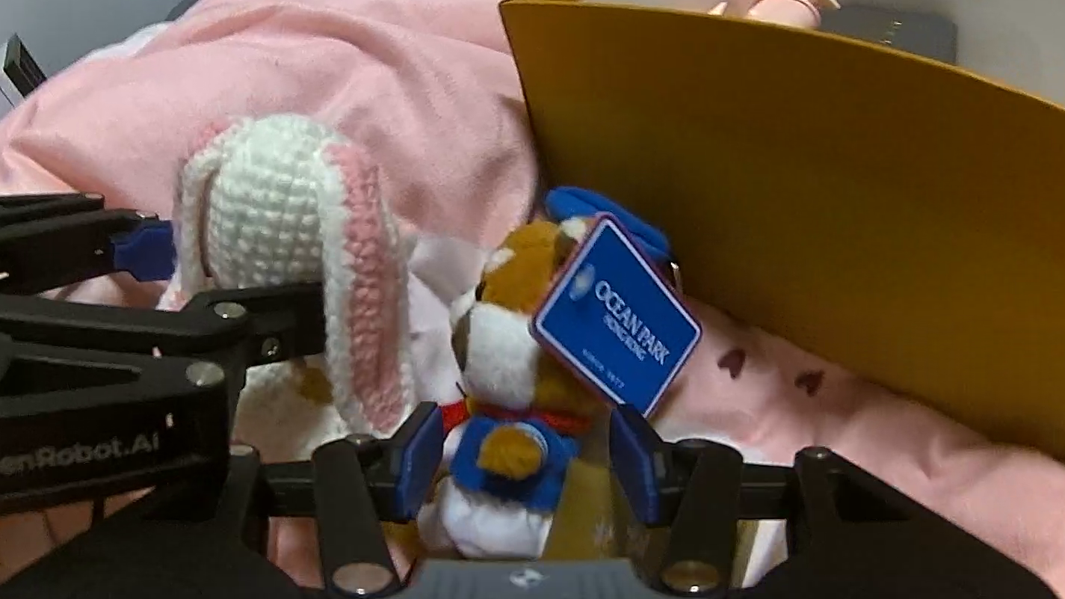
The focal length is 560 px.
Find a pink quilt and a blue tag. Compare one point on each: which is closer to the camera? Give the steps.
Pink quilt: pixel (361, 20), depth: about 20.8 cm
Blue tag: pixel (610, 317), depth: about 15.4 cm
Comparison: 15.4 < 20.8
Closer: blue tag
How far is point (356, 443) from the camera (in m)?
0.092
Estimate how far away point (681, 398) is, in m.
0.196
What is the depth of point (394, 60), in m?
0.205
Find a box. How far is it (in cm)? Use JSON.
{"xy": [926, 223], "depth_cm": 12.0}
